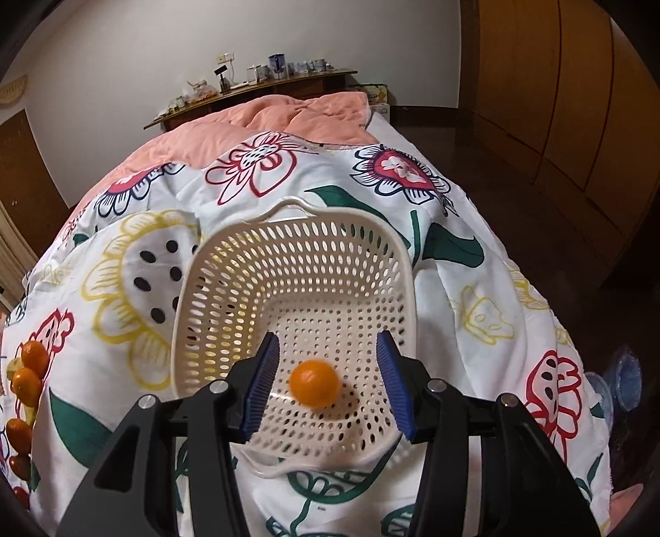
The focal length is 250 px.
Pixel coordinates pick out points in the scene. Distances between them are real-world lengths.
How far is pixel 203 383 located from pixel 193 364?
0.017 metres

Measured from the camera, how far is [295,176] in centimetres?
33.2

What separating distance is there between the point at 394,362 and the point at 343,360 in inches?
4.23

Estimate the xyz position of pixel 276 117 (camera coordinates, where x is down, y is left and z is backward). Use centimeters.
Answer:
(-52.6, 17.3, -74.2)

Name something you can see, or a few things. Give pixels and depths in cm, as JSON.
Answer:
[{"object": "basket", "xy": [288, 264], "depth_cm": 21.1}, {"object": "orange", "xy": [315, 383], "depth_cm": 15.7}]

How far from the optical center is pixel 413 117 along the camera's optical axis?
246.6 centimetres

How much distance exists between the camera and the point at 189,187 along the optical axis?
37.0 centimetres

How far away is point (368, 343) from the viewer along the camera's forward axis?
18.8cm

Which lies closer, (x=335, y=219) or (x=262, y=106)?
(x=335, y=219)

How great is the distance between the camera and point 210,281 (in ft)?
0.672

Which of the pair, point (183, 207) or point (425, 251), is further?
point (183, 207)

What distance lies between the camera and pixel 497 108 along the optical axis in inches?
48.51

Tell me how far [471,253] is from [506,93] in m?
1.744

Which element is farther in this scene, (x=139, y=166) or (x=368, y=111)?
(x=368, y=111)

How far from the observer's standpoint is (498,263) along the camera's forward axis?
308mm

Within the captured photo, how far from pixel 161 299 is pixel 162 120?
2.459 meters

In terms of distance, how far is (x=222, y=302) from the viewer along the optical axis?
21.3 cm

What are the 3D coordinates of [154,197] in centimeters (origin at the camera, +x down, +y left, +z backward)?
(-12.5, 29.2, -34.2)
